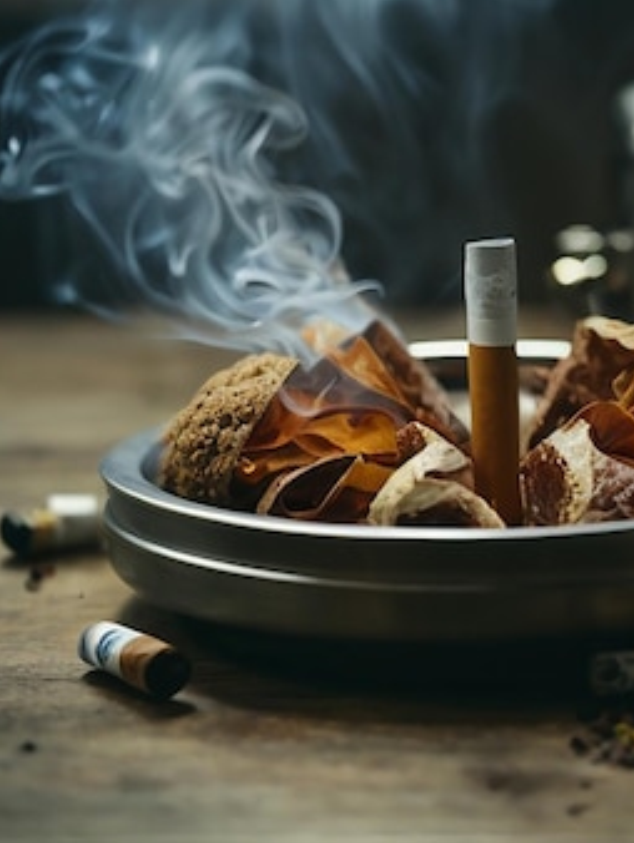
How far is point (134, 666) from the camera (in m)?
0.562
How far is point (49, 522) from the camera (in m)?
0.682
